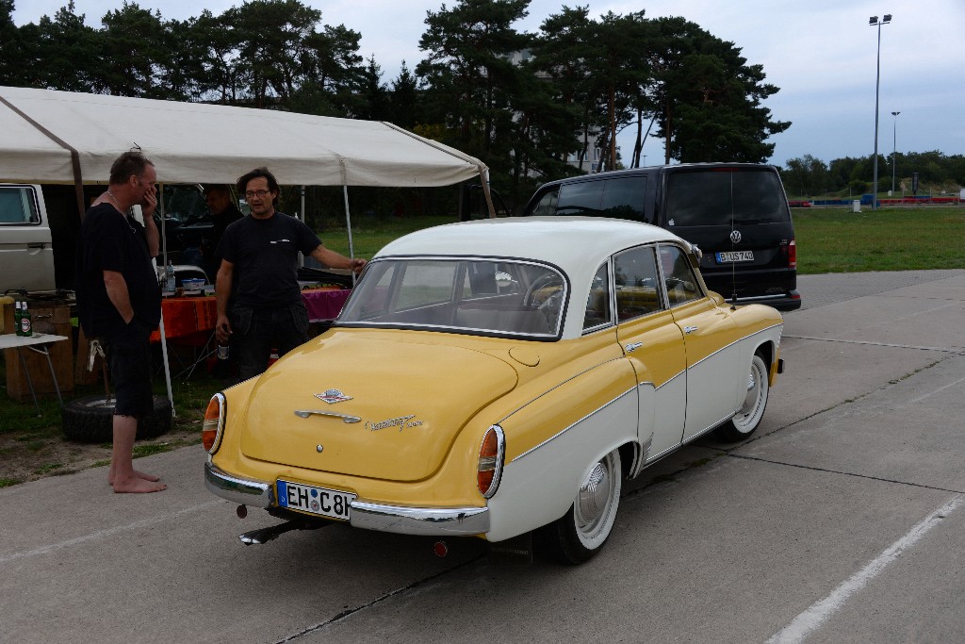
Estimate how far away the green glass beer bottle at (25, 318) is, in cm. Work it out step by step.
Endpoints: (24, 300), (24, 336)
Physical span ≈ 28.7 cm
Apparent span = 336 - 300 = 36 px
Focal length ≈ 860 px
Distance from the camera = focal length × physical span / apparent span = 860 × 28.7 / 36 = 685.6 cm
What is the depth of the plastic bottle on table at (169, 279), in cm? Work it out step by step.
Endpoints: (167, 263), (169, 295)
Physical span ≈ 36.1 cm
Apparent span = √((169 - 167)² + (295 - 263)²) = 32 px
Distance from the camera = focal length × physical span / apparent span = 860 × 36.1 / 32 = 970.2 cm
